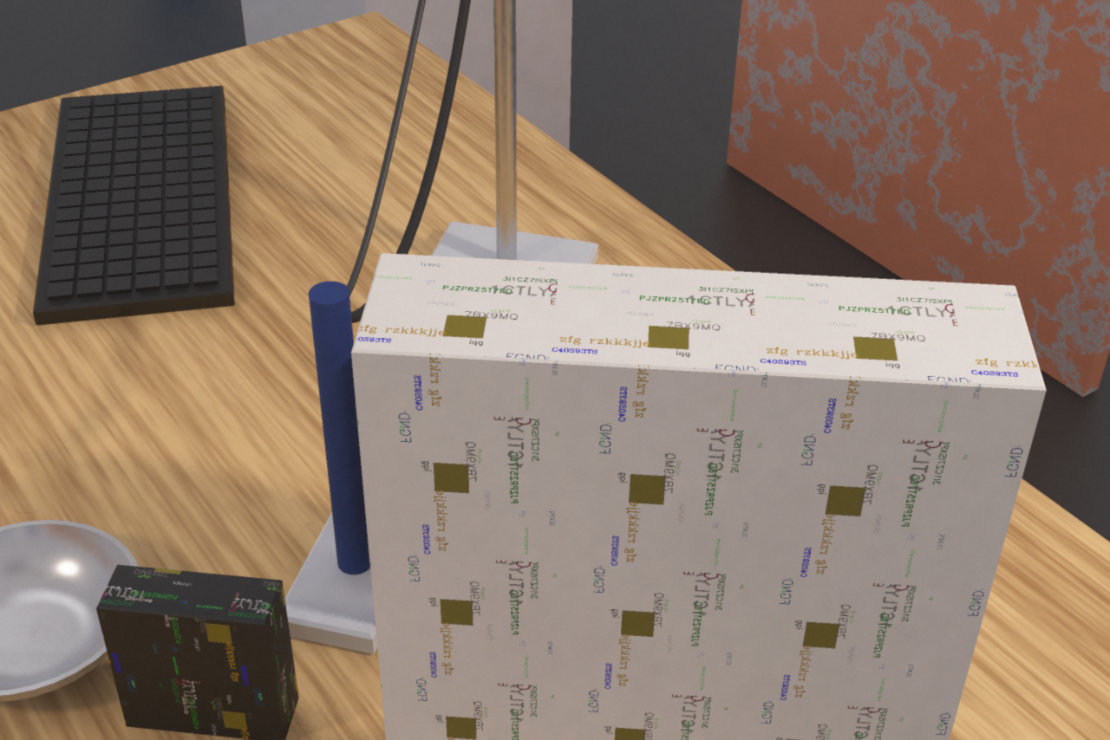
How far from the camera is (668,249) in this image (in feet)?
3.535

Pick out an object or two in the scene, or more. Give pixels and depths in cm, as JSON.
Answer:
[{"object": "box", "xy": [199, 652], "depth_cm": 69.4}]

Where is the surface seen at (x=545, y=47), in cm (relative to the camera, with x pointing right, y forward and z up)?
(-1.5, 225.7, 48.7)

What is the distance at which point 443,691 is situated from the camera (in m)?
0.573

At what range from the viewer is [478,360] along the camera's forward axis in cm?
47.3

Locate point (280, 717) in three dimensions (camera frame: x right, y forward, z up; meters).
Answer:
(-0.131, 0.718, -0.167)

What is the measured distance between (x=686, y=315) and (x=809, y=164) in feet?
6.198

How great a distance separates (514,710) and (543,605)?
0.061 m

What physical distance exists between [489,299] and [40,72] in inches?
97.18

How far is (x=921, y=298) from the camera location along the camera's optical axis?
0.501 m

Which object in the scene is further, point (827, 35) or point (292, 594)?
point (827, 35)

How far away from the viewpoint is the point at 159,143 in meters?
1.154

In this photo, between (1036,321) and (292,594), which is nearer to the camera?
(292,594)

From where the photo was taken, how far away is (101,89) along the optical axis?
1257 millimetres

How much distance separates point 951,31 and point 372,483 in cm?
166.5

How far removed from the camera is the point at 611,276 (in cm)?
50.8

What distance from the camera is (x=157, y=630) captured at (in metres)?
0.688

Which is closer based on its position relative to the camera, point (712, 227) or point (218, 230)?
point (218, 230)
